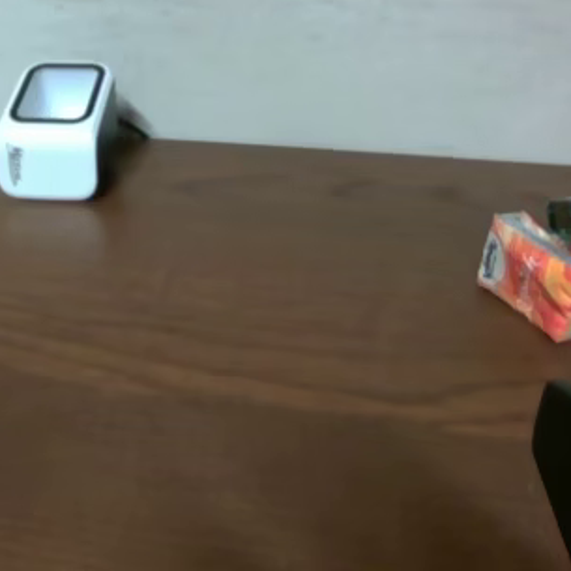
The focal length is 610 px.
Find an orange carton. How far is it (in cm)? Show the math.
Pixel: (553, 281)
Endpoints: (520, 311), (561, 241)
Size in the image = sqrt((561 - 520)^2 + (311 - 241)^2) = 81 px
Actual size ≈ 4.9 cm
Depth = focal length * actual size / size in the image = 610 * 4.9 / 81 = 36.9 cm
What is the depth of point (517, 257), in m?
0.367
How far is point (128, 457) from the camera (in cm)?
29.4
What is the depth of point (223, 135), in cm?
62.8
